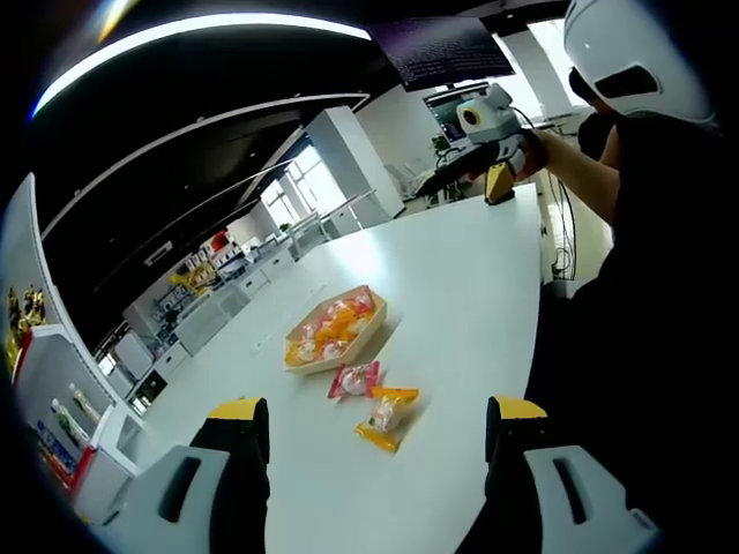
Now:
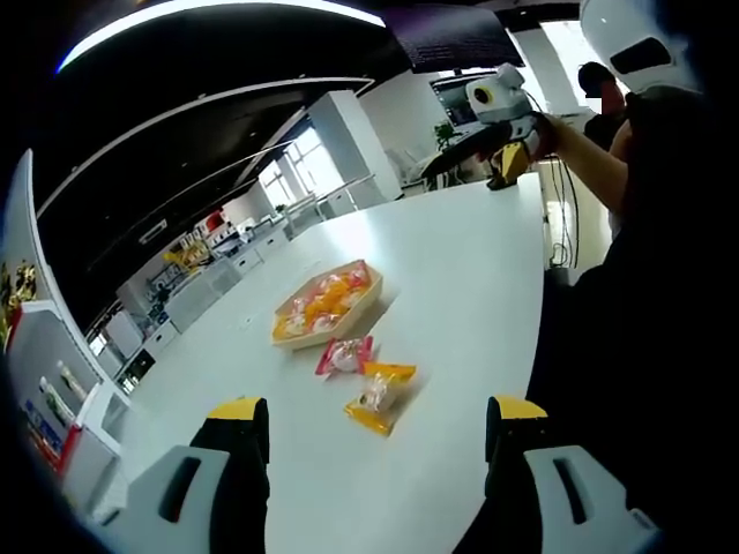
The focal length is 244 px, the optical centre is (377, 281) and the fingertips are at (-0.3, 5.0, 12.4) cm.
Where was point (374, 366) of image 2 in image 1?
[380, 390]
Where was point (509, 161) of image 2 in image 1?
[493, 182]
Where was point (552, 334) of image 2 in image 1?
[550, 346]
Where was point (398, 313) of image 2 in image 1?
[403, 336]
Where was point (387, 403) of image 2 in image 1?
[393, 424]
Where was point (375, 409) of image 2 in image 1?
[383, 429]
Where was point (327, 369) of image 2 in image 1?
[338, 393]
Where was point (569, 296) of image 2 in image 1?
[567, 308]
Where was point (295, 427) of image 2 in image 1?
[309, 447]
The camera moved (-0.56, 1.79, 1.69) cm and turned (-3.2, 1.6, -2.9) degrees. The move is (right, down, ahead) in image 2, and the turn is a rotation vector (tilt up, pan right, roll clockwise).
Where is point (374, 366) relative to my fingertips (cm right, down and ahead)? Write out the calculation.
Same point in image 1: (380, 390)
Lens distortion: small
Corrected for the turn = (380, 390) rotated by (3.2, -1.6, 2.9) degrees = (368, 374)
Parallax in y = 374 - 366 = 8 px, too small to triangulate
Depth by eye ≈ 22.4 cm
Right of the camera ≈ -0.3 cm
Down from the camera ≈ 8.2 cm
From the fingertips = (right, down, depth) - fingertips = (-0.3, 8.2, 22.4) - (-0.3, 5.0, 12.4) = (0.0, 3.2, 10.0) cm
Between the fingers? no
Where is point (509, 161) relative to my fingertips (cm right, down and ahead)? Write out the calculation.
Same point in image 1: (493, 182)
Lens distortion: too large to triangulate
Depth by eye ≈ 20.1 cm
Right of the camera ≈ 13.6 cm
Down from the camera ≈ -12.3 cm
From the fingertips = (right, down, depth) - fingertips = (13.6, -12.3, 20.1) - (-0.3, 5.0, 12.4) = (13.9, -17.3, 7.7) cm
Between the fingers? no
